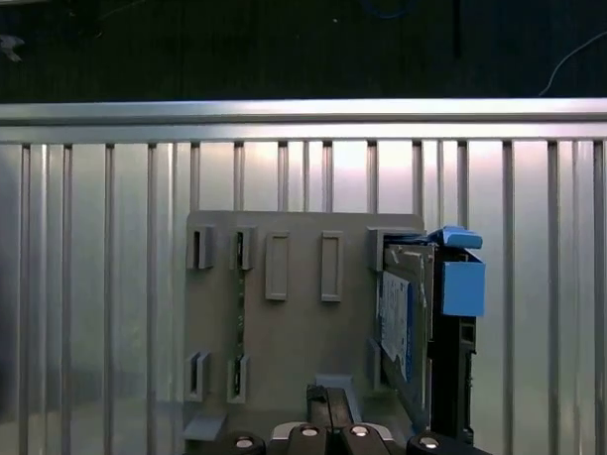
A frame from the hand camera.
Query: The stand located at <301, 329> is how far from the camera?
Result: approx. 337 millimeters
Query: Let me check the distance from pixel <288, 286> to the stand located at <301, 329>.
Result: approx. 38 millimeters
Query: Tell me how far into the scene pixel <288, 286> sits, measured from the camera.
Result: approx. 338 millimeters
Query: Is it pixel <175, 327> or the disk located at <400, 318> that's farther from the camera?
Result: pixel <175, 327>
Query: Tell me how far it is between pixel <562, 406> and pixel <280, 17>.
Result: approx. 1228 millimeters
